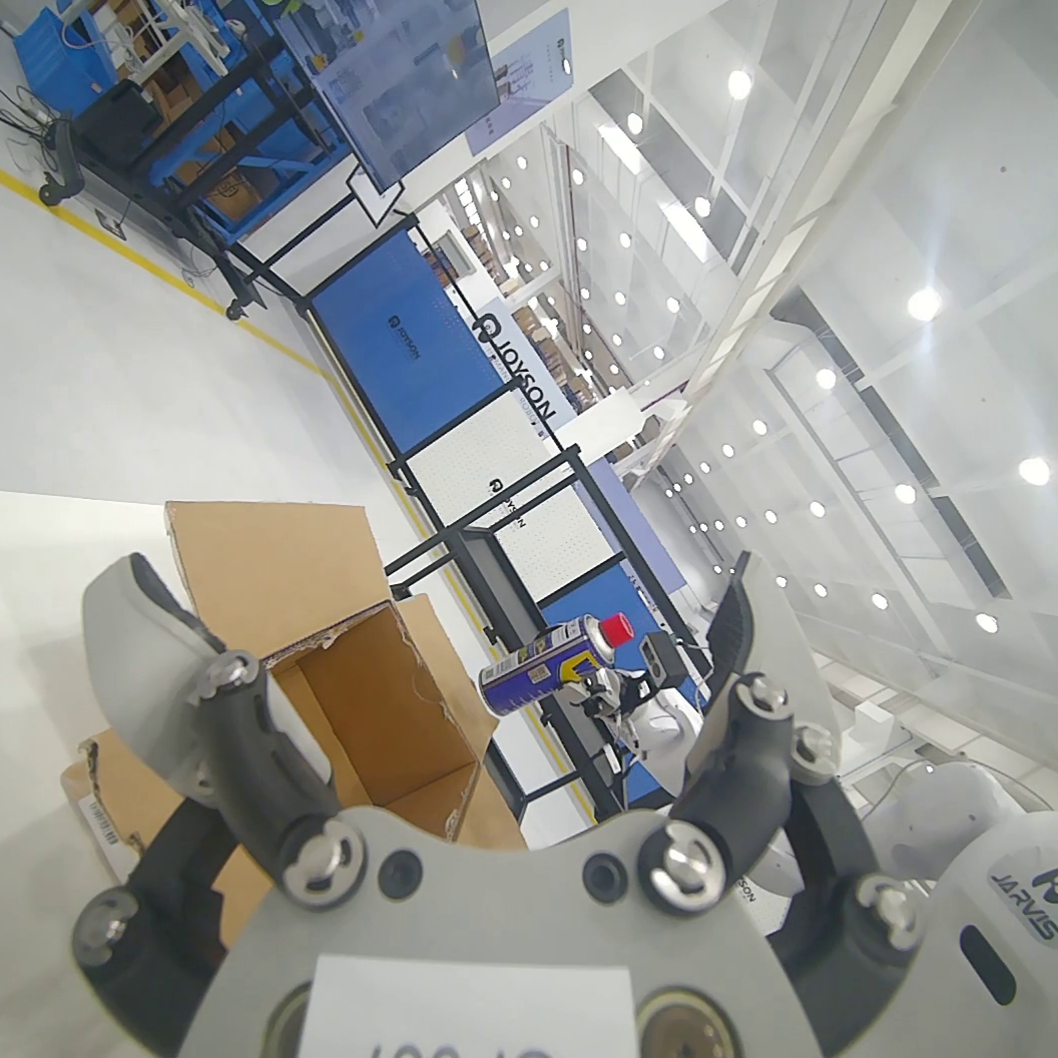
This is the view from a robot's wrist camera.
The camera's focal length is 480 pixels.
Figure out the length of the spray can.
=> 19.7 cm.
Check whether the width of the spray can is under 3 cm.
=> No.
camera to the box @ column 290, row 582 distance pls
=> 39.6 cm.
